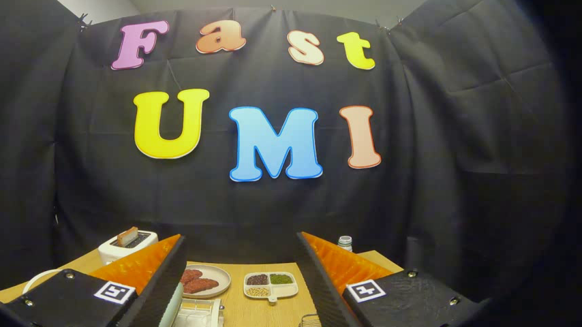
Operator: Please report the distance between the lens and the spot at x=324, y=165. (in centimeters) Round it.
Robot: 85 cm
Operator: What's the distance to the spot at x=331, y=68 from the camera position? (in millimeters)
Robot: 911 mm
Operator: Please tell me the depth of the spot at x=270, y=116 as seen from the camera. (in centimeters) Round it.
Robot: 82 cm
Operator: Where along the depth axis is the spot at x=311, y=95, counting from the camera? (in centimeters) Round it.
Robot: 87 cm
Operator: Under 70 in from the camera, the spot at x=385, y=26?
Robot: Yes
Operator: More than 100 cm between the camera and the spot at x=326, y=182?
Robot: No
